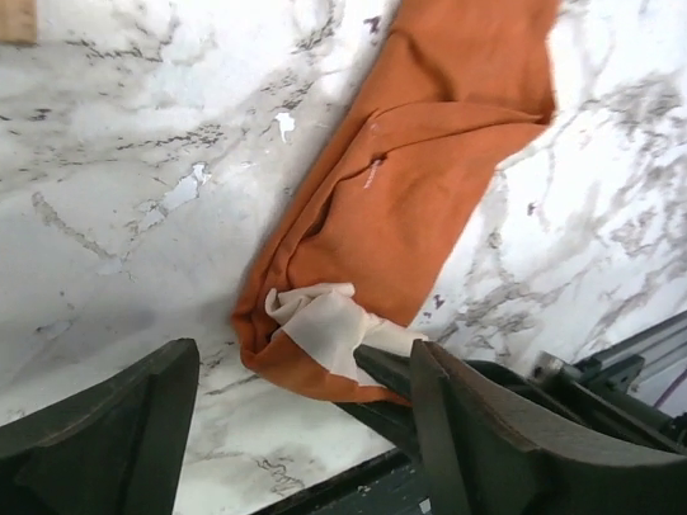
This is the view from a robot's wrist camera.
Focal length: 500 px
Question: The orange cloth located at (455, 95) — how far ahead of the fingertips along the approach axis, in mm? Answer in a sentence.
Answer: For the fingertips to be even with the orange cloth located at (455, 95), the arm must advance 96 mm.

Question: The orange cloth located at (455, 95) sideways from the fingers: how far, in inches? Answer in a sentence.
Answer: The left/right gap between the gripper fingers and the orange cloth located at (455, 95) measures 2.2 in right.

